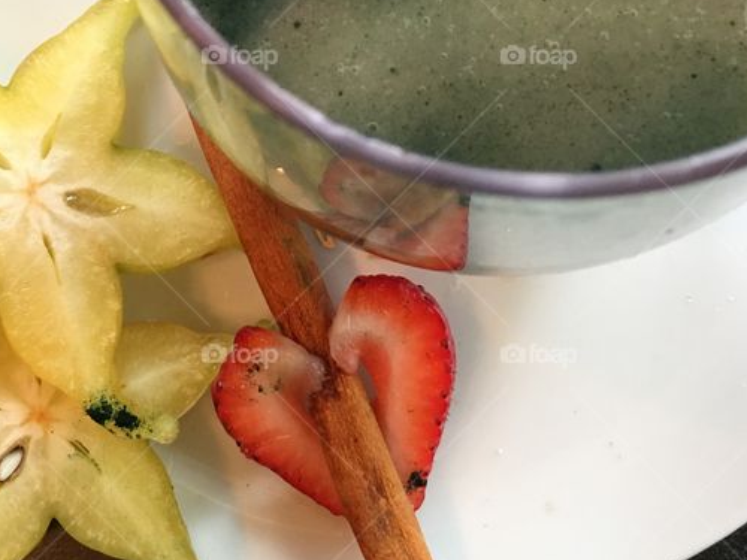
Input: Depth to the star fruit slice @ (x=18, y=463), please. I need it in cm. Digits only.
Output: 28.2
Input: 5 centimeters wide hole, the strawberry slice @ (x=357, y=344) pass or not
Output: Yes
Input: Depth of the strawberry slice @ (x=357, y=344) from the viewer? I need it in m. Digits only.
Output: 0.275
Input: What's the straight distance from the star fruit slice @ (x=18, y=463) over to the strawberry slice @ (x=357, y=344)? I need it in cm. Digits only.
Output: 5.2
